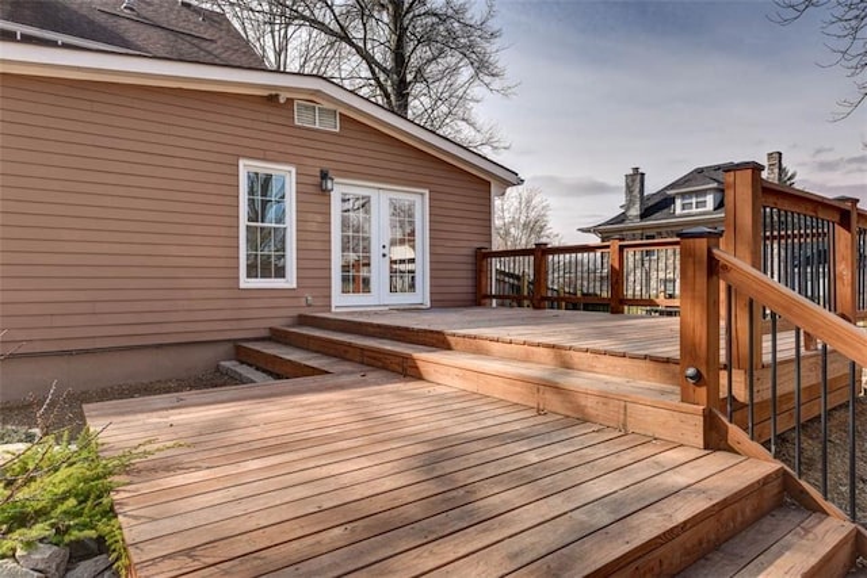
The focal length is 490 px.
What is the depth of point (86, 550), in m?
1.804
